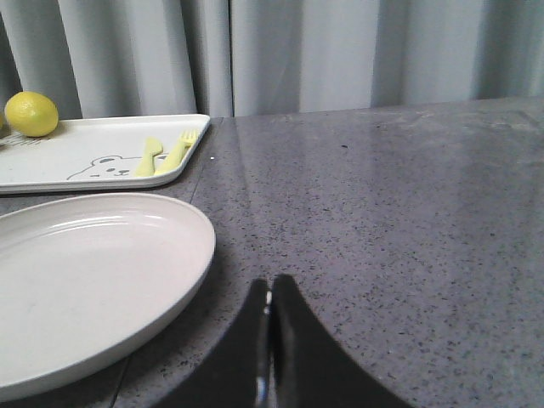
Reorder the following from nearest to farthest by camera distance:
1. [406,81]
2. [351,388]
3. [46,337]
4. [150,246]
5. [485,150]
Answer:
[351,388] → [46,337] → [150,246] → [485,150] → [406,81]

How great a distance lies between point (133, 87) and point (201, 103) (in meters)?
0.117

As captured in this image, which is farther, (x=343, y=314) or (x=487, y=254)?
(x=487, y=254)

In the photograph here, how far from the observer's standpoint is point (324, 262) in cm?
29.0

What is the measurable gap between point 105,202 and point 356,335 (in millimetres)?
231

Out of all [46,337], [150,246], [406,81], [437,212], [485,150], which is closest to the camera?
[46,337]

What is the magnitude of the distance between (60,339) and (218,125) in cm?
45.3

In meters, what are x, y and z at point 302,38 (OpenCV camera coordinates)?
(0.052, -0.249, 0.673)

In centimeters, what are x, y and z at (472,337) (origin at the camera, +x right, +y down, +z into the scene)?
(10.6, 7.5, 22.0)

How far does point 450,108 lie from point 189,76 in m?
0.415

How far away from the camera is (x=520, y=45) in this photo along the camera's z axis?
0.683 metres

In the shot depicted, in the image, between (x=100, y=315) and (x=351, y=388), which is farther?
(x=100, y=315)

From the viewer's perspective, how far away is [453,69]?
2.262ft

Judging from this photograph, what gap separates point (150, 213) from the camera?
1.113ft

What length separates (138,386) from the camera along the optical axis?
205 millimetres

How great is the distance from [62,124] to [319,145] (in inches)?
16.18

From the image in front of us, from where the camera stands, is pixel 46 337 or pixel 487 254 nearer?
pixel 46 337

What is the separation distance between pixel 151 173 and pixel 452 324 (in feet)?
1.062

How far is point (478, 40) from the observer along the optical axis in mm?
661

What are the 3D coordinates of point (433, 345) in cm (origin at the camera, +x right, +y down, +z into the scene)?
(8.4, 7.8, 21.7)

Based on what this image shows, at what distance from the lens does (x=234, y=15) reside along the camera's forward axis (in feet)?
2.069

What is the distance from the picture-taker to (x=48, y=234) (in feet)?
1.095

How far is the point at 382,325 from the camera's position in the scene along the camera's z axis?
232 millimetres
